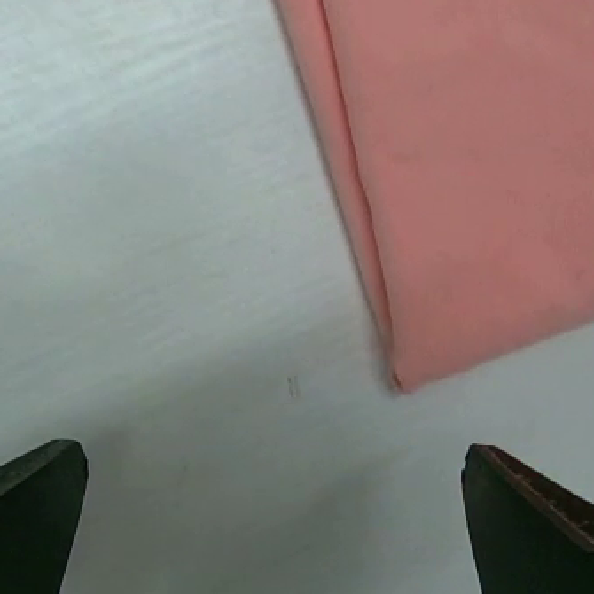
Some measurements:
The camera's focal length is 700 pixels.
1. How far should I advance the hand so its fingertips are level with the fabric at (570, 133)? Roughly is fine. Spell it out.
Ten centimetres
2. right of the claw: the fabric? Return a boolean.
True
